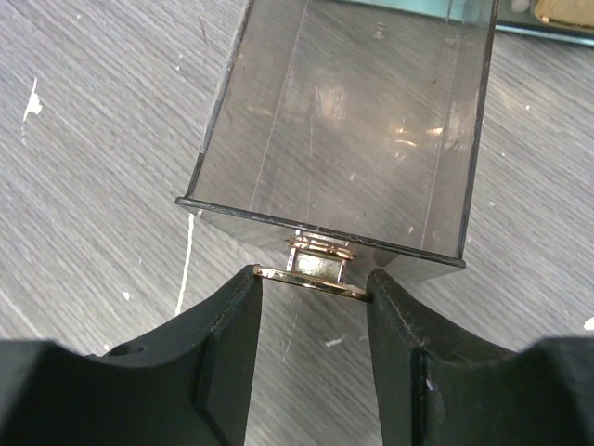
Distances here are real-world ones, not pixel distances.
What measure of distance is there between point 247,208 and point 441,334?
0.115m

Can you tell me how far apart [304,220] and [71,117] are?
0.426ft

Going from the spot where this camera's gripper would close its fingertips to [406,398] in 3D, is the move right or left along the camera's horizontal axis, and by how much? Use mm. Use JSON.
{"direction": "right", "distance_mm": 17}

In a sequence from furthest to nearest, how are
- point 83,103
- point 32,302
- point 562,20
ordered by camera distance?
point 83,103
point 32,302
point 562,20

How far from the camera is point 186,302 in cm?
17.7

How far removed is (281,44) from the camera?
0.649 feet

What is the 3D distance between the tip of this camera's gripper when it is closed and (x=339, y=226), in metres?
0.034

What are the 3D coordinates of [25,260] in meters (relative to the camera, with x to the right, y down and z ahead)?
(-0.126, 0.017, 0.192)

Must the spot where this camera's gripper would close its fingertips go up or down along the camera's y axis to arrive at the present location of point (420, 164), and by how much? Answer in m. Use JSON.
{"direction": "up", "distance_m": 0.046}

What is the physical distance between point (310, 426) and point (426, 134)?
0.438 feet

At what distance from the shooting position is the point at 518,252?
6.36 inches

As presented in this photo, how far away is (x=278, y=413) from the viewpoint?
0.161 meters

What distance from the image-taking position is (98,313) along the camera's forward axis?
181 millimetres

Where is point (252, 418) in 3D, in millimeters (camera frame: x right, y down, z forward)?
(-18, 79, 162)

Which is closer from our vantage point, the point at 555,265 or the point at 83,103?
the point at 555,265

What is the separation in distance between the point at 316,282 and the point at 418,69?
0.122 m

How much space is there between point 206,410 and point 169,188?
5.16 inches

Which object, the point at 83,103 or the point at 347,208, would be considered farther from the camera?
the point at 83,103

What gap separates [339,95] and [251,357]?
0.409 ft

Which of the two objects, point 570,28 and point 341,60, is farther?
point 341,60

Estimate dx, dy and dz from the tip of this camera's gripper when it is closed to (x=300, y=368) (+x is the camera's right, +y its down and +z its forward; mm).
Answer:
(-5, 40, 15)

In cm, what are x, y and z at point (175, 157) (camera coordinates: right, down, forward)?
(-5.7, -3.1, 19.3)

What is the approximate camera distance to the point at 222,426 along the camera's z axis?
89 millimetres

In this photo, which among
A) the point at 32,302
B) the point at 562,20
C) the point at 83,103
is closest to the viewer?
the point at 562,20

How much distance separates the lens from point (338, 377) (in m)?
0.161

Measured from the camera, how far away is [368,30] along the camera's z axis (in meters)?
0.194

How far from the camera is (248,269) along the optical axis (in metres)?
0.140
